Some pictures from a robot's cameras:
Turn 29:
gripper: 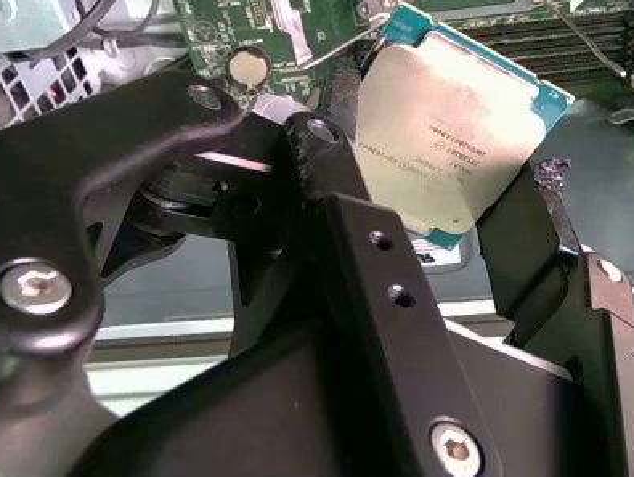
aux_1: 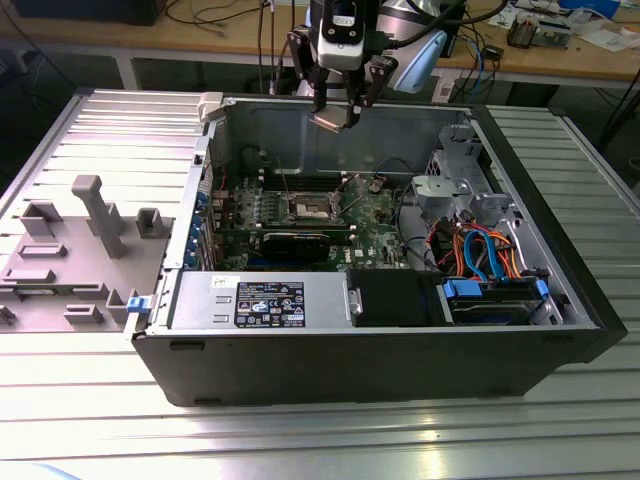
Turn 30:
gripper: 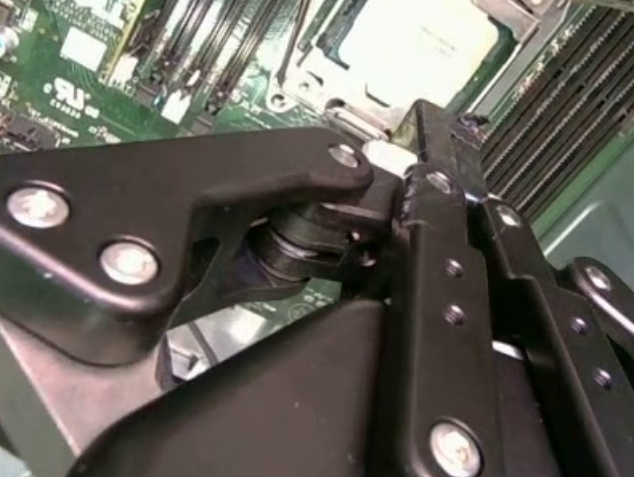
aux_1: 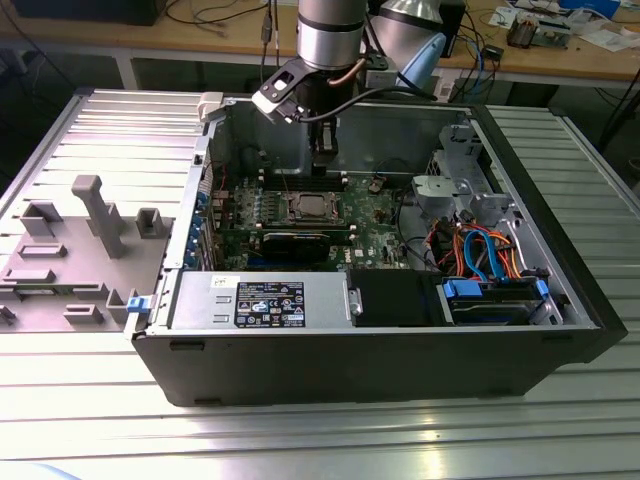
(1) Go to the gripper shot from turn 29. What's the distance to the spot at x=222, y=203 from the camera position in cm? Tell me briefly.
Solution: Roughly 11.2cm.
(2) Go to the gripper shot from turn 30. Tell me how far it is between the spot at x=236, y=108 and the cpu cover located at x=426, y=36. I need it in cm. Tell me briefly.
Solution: About 7.5cm apart.
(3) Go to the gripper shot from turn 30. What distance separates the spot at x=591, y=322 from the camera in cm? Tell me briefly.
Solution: About 9.4cm.
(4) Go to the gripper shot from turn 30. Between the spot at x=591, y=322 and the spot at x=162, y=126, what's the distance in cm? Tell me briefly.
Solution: Roughly 18.6cm.
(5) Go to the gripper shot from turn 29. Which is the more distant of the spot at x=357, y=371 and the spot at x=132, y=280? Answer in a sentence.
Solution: I'd go with the spot at x=132, y=280.
